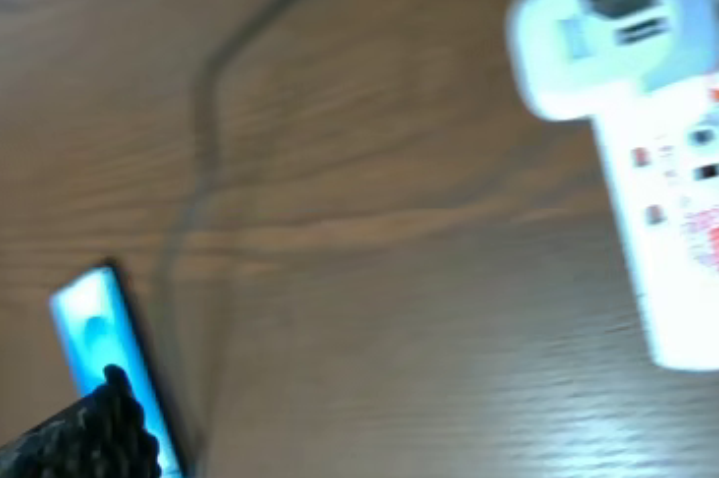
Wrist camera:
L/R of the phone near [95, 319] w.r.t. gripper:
left
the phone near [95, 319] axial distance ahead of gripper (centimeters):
28.2
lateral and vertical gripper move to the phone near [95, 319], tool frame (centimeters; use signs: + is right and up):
[-23.8, -19.4]
